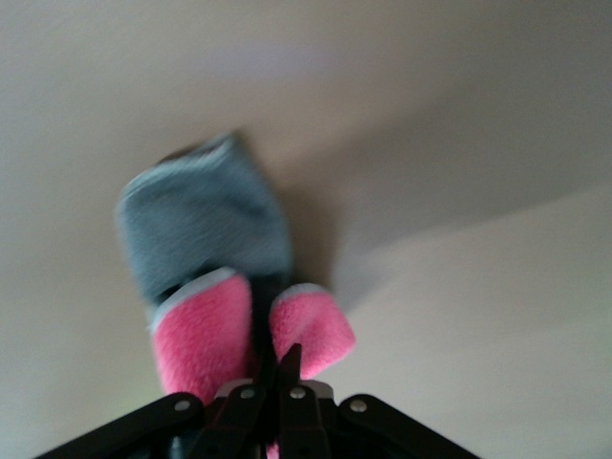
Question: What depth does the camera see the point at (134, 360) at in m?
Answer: 0.294

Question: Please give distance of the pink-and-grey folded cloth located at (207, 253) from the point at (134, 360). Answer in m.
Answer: 0.168

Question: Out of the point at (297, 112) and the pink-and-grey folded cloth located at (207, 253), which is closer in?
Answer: point at (297, 112)

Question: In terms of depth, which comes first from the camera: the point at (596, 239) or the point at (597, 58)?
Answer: point at (597, 58)

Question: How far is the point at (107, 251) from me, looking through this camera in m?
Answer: 0.210

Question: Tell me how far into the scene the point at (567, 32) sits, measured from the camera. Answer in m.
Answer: 0.133

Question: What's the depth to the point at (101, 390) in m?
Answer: 0.332

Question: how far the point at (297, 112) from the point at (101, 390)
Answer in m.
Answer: 0.321

